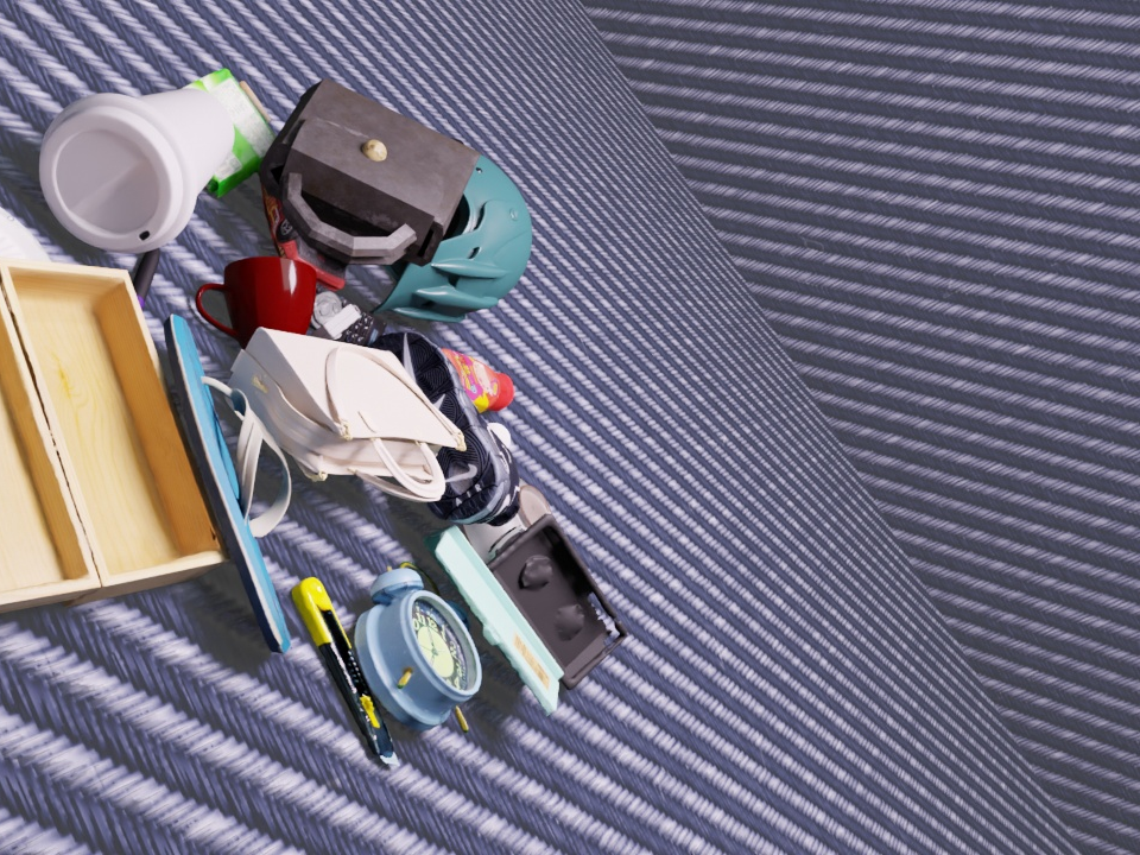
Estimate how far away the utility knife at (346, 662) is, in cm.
90.6
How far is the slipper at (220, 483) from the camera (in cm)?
86.5
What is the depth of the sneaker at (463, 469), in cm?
114.6
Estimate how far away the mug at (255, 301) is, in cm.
101.7
